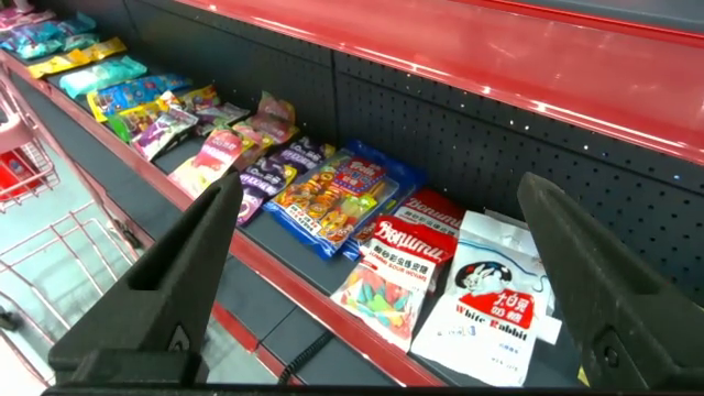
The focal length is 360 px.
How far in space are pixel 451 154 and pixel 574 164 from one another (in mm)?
185

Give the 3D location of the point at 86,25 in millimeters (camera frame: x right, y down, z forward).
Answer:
(-967, -631, 1312)

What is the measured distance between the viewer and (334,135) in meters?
0.79

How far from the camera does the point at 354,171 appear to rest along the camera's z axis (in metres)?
0.67

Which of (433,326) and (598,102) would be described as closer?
(598,102)

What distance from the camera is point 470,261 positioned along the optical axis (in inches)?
19.90

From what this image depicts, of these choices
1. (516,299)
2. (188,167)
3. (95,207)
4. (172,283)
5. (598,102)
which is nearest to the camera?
(172,283)

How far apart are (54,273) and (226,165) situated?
88.2 centimetres

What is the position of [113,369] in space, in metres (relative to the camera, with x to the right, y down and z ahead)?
(-0.040, 0.028, 0.060)

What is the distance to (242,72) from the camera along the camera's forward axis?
87.9 centimetres

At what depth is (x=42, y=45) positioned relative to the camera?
120.9cm

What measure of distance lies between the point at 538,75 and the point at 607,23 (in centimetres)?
2.9

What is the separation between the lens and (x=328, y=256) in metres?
0.55

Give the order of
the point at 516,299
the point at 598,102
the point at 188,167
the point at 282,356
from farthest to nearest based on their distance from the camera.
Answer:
the point at 282,356, the point at 188,167, the point at 516,299, the point at 598,102

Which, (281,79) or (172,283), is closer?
(172,283)

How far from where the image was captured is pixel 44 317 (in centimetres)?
105.6

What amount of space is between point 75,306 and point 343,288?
1010 millimetres

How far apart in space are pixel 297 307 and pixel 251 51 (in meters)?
0.64

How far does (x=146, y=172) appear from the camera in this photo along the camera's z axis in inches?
30.55

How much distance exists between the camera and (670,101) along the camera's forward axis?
0.441 feet

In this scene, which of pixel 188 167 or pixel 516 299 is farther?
pixel 188 167

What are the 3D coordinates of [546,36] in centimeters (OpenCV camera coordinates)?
(8.1, -6.8, 15.1)

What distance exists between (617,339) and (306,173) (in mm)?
624
